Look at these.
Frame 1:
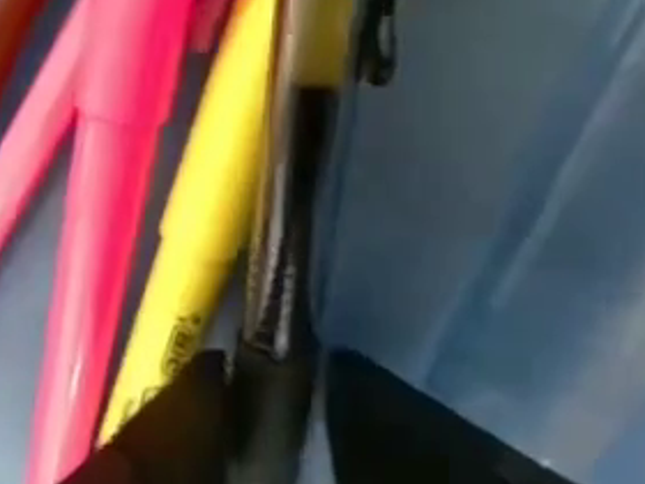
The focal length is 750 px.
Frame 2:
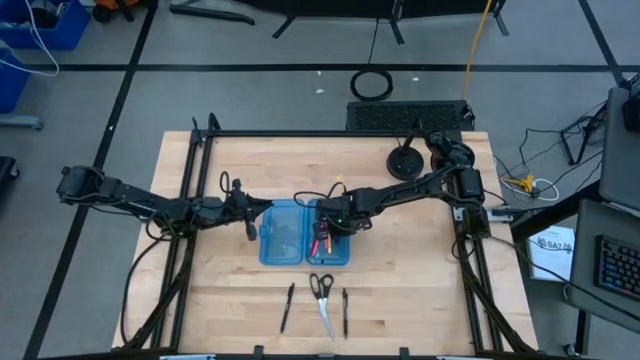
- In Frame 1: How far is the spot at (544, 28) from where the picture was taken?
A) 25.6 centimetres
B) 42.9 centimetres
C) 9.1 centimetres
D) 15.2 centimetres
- C
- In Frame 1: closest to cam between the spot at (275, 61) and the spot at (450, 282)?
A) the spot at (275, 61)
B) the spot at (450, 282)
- A
